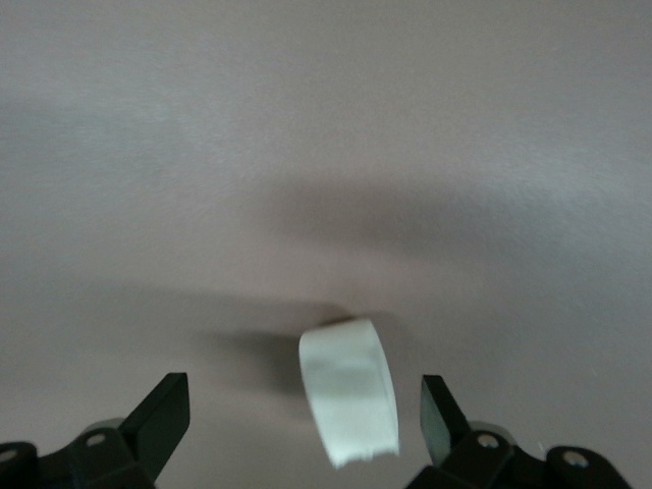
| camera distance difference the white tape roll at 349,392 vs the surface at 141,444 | 5.6 centimetres |
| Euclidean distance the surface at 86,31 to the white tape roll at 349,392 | 19.4 centimetres |
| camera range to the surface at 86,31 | 17.0 centimetres |
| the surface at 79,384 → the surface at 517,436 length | 23.2 centimetres |
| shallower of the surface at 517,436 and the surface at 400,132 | the surface at 400,132 |
